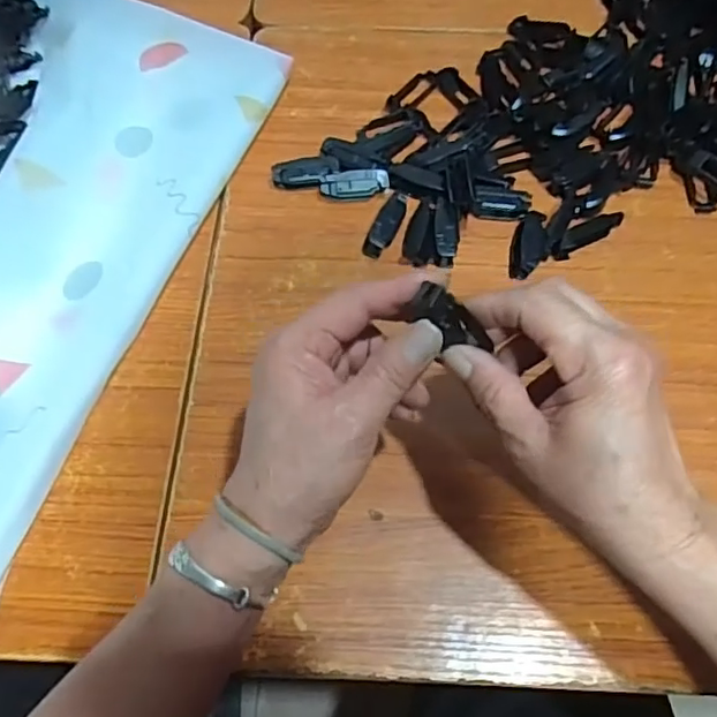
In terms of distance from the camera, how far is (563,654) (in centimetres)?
34.3

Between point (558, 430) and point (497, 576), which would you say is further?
point (497, 576)

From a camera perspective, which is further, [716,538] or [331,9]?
[331,9]

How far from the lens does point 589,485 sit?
0.258m

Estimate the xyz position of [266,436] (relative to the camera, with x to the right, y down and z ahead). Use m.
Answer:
(-0.039, 0.033, 0.278)

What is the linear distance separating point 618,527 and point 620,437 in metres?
0.038

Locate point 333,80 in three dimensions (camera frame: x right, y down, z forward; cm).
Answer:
(-2.0, -22.5, 52.9)

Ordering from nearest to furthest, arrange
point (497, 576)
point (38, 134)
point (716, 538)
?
point (716, 538)
point (497, 576)
point (38, 134)

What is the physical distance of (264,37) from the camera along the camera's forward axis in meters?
0.551

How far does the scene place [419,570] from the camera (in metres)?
0.360

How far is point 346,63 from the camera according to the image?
53.7cm

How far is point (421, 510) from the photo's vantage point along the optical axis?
0.378 meters

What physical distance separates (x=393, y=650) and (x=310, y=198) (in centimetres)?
30.8

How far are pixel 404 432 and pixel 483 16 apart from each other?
383 mm

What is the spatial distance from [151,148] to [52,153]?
0.067m

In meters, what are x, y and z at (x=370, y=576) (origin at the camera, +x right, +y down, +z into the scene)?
(0.007, 0.122, 0.359)

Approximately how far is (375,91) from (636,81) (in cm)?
20.3

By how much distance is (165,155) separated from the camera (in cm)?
47.6

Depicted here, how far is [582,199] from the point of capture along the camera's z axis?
1.520ft

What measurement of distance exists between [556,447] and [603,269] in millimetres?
228

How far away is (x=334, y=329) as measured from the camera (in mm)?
297

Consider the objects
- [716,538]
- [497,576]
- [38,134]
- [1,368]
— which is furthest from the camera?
[38,134]
